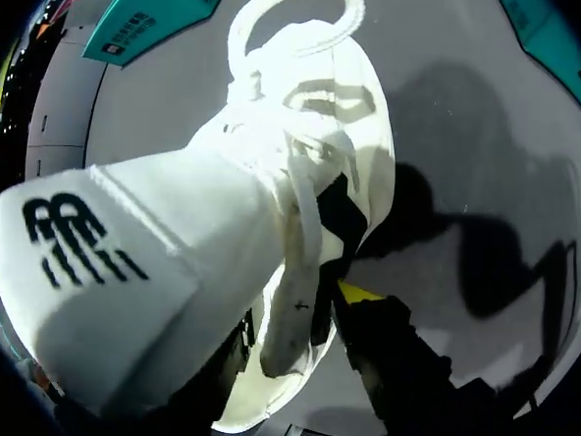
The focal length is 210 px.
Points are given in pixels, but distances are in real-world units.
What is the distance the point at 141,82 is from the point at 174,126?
18.8 centimetres

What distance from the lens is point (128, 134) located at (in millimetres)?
277

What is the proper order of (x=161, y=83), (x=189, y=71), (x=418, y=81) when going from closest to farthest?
(x=418, y=81)
(x=189, y=71)
(x=161, y=83)

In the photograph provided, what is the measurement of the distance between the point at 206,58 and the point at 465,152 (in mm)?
291

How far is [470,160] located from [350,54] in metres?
0.124

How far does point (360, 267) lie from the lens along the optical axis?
0.515 ft

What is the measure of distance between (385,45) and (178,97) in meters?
0.248

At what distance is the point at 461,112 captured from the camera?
0.342 feet

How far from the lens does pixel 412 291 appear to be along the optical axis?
0.142 meters

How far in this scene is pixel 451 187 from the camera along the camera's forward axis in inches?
4.71

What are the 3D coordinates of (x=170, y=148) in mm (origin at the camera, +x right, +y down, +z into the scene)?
(-155, -86, 225)

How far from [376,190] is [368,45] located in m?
0.127

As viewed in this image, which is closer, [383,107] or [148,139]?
[383,107]

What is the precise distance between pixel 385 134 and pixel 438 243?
9.2cm

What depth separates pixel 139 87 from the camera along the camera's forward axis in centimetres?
25.4

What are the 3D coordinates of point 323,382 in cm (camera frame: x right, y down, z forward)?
(3.7, 19.9, 19.0)

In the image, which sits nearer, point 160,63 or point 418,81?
point 418,81

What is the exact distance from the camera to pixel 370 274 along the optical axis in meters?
0.154

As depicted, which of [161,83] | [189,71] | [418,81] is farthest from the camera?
[161,83]

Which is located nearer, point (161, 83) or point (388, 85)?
point (388, 85)

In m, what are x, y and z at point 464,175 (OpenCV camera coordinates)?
(0.131, -0.030, 0.114)

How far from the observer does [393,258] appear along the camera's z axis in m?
0.146

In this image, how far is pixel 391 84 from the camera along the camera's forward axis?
0.124 m
